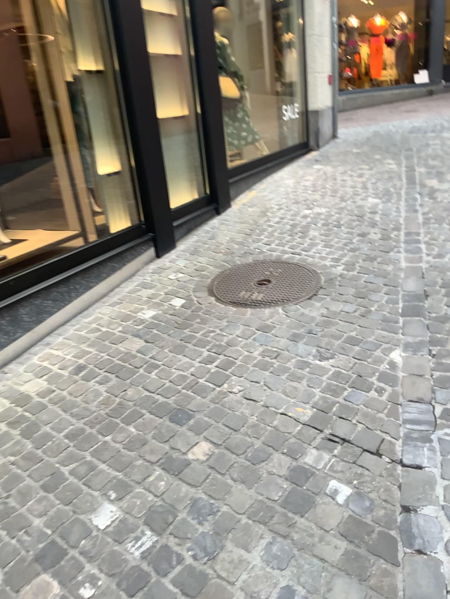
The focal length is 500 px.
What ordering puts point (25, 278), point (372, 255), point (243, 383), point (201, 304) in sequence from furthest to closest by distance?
point (372, 255) > point (201, 304) > point (25, 278) > point (243, 383)

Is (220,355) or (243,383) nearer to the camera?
(243,383)

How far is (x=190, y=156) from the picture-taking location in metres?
4.51

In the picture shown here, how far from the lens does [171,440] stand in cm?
205

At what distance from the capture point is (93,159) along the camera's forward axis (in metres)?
3.93

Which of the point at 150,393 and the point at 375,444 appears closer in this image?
the point at 375,444

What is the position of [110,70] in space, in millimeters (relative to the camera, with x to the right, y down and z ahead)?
(-818, -1605, 3578)

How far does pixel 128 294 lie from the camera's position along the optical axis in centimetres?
338

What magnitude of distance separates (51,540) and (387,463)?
1.20 m

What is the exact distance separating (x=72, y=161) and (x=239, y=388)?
8.41 ft

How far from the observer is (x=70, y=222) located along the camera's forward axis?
13.1 feet

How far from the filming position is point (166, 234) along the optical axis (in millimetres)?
3873

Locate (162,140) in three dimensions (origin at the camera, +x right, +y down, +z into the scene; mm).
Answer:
(-519, -1274, 4148)

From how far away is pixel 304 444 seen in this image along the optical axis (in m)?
1.95

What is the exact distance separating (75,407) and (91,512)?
650mm

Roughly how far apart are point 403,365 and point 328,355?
1.16 ft

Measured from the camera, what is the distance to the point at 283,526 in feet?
5.33

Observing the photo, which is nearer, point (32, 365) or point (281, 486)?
point (281, 486)

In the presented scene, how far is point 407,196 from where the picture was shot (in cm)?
465

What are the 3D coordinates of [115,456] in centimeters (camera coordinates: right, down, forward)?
(-44, 66, 200)

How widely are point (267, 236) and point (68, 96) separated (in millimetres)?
1922

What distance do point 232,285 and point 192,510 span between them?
71.9 inches

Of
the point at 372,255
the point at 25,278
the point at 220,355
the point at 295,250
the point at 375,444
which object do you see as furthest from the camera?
the point at 295,250
